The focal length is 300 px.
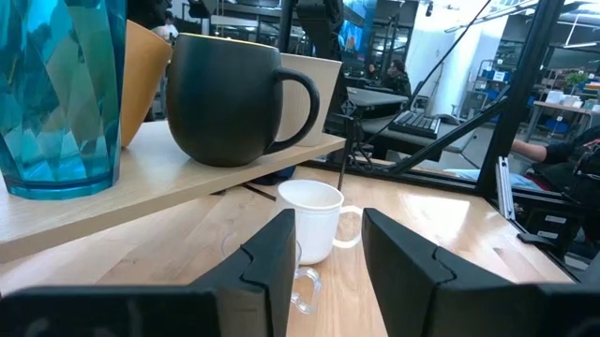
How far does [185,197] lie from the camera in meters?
0.227

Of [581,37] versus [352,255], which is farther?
[581,37]

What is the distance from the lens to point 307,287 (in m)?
0.361

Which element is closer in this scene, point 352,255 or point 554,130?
point 352,255

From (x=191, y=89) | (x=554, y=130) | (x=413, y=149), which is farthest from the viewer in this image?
(x=554, y=130)

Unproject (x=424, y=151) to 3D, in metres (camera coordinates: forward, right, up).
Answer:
(0.764, 0.308, 0.054)

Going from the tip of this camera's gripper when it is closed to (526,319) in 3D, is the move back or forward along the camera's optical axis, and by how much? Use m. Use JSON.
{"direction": "back", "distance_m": 0.071}

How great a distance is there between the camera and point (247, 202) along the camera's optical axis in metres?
0.551

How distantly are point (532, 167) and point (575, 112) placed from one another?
305.1cm

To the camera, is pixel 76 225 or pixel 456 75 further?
pixel 456 75

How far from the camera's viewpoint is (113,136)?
0.203 metres

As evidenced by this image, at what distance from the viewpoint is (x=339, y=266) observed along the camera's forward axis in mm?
408

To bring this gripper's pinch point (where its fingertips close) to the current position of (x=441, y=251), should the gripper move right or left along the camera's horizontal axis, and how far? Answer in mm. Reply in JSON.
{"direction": "right", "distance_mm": 23}

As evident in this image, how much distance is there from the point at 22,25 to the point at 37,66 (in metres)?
0.020

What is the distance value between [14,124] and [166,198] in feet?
0.301

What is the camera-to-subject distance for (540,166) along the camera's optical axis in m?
1.736

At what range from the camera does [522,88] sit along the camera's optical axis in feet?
2.197

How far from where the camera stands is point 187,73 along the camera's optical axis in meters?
0.231

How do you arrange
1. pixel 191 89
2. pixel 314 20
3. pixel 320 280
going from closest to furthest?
pixel 191 89 < pixel 320 280 < pixel 314 20

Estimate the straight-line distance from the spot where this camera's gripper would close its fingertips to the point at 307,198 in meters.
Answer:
0.312

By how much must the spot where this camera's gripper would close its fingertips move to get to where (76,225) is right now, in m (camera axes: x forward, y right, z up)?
(0.060, -0.137, -0.011)

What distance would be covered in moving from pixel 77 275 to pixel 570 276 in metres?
0.675

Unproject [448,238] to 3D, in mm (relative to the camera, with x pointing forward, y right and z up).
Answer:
(527, 256, -115)

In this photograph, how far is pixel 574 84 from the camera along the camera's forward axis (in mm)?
4021

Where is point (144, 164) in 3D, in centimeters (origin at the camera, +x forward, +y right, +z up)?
(26.0, -13.5, 0.7)

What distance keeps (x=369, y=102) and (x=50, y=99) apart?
1.075m

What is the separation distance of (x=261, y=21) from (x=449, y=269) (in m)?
4.724
